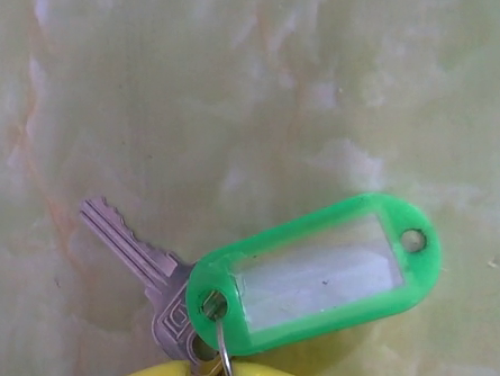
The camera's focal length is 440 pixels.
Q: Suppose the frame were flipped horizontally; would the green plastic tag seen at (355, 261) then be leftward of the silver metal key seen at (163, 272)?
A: yes
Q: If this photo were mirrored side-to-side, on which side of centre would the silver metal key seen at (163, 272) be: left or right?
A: right
